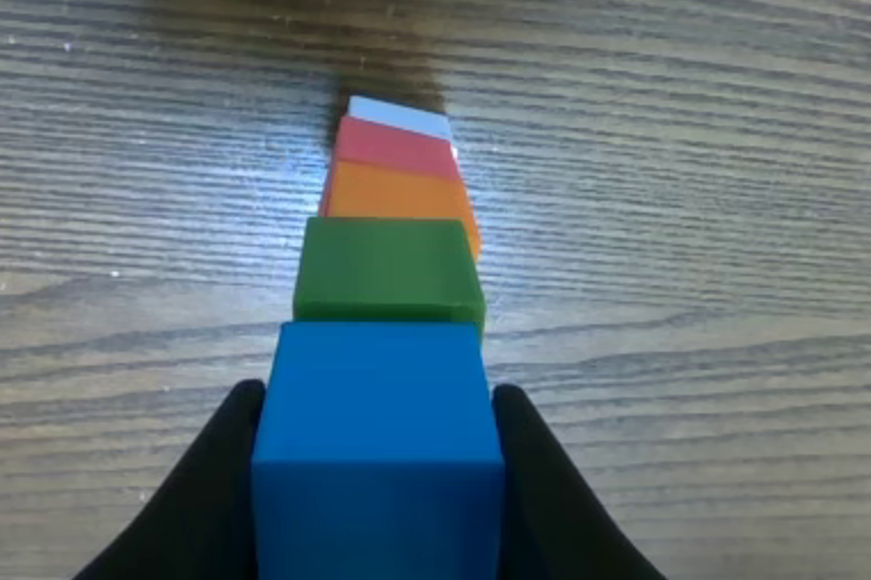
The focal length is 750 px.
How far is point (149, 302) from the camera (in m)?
0.215
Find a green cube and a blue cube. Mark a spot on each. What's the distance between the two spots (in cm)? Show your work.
Green cube: pixel (389, 270), depth ≈ 10.9 cm
Blue cube: pixel (380, 462), depth ≈ 7.8 cm
Gap in the image plane ≈ 1.7 cm
Depth gap = 10.9 − 7.8 = 3.1 cm
Straight-line distance = √(gap in the image plane² + depth gap²) = √(1.7² + 3.1²) = 3.5 cm
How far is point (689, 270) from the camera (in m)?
0.215
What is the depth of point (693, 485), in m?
0.246
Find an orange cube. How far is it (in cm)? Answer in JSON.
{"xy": [373, 190], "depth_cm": 14.3}
